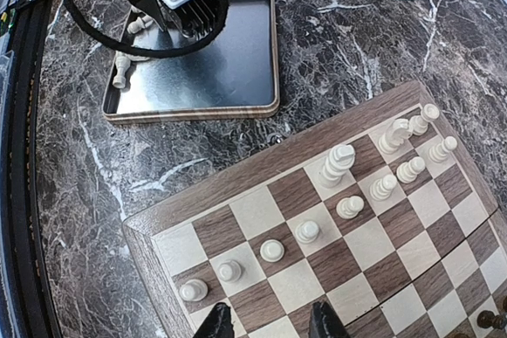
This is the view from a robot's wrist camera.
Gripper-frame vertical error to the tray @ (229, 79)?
Up 4.1 cm
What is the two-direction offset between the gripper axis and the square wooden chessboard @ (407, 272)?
Right 10.1 cm and down 7.0 cm
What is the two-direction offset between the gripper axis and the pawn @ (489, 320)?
Right 17.4 cm and down 9.9 cm
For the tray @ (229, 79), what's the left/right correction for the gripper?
Left 4.0 cm
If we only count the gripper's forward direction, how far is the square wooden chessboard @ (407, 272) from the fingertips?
8.2 cm
